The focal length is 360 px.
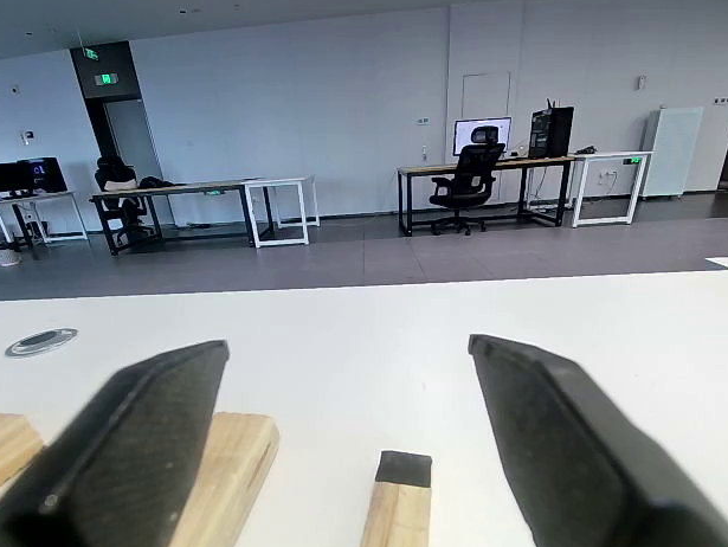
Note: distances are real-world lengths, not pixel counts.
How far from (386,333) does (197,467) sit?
0.785ft

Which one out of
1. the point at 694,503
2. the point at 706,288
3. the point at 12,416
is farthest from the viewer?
the point at 706,288

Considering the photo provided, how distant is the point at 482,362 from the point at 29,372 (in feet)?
1.237

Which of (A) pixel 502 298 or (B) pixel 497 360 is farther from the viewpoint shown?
(A) pixel 502 298

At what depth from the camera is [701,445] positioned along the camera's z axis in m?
0.183

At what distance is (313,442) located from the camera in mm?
195

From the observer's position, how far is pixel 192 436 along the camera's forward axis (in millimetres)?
75

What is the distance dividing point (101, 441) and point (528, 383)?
0.243 ft

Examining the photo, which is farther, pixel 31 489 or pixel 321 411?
pixel 321 411

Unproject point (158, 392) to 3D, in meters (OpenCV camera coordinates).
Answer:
(-0.038, 0.022, 0.064)

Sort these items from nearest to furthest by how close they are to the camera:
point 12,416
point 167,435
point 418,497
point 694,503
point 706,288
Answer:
point 694,503 → point 167,435 → point 418,497 → point 12,416 → point 706,288

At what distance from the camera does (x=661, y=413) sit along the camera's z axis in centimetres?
20.7

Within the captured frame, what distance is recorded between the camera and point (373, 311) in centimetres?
35.3

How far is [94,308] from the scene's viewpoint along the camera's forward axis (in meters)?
0.414

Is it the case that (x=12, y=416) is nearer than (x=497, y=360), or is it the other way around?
(x=497, y=360)

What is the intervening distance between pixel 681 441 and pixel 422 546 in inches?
6.43

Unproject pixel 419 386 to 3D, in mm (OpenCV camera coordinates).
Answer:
(38, 77, 238)

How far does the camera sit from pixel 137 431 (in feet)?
0.192

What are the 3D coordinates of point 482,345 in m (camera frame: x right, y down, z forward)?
(0.031, 0.019, 0.093)

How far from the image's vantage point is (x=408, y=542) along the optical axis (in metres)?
0.124

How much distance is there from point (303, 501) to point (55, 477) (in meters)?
0.140

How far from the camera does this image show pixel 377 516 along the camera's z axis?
13.5 centimetres

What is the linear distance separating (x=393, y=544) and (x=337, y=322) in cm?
22.2
